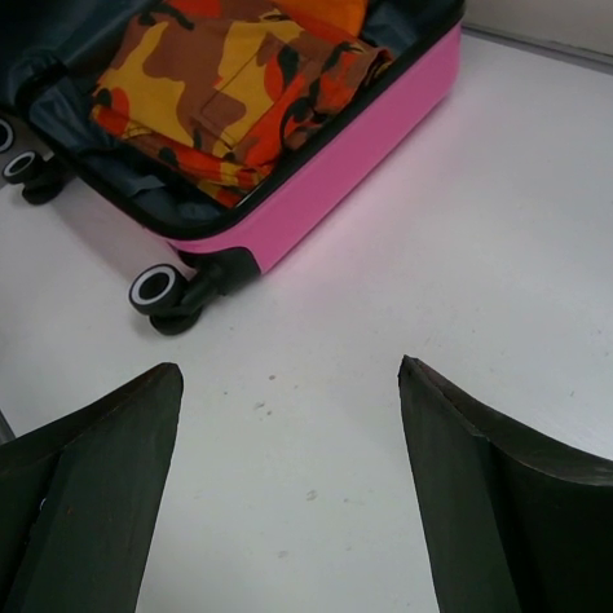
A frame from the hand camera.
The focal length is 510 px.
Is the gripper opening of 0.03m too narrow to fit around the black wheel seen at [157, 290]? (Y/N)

Y

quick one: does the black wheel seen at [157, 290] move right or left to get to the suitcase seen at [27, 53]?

left

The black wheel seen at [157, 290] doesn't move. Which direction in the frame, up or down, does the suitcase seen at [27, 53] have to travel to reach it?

down

